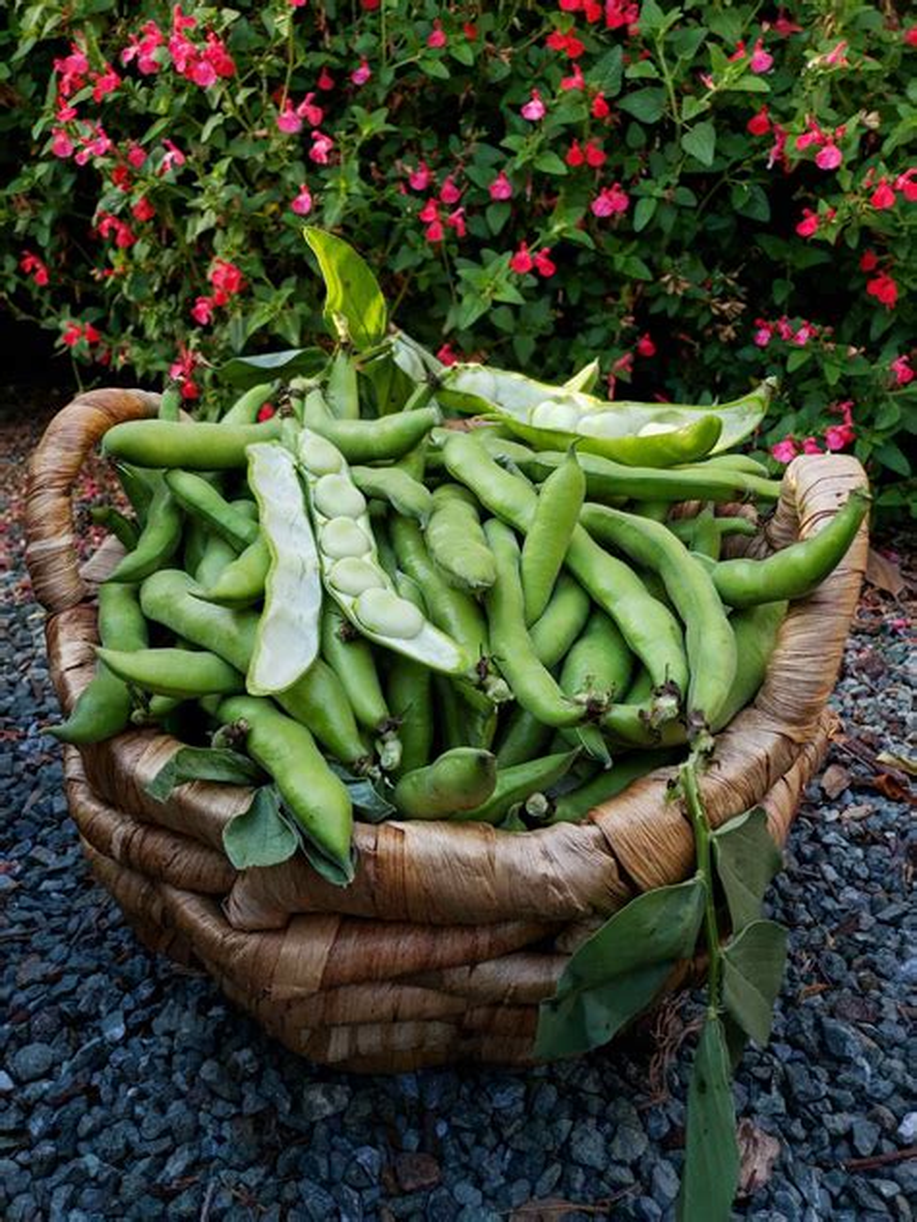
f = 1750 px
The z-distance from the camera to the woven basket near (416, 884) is 80.2 cm.
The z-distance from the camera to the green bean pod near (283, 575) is 89.0 cm.
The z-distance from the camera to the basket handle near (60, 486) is 100.9 cm.
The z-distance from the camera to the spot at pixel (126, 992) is 99.3 cm.
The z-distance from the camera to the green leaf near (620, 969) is 79.6 cm.
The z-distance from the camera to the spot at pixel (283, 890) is 81.8 cm.
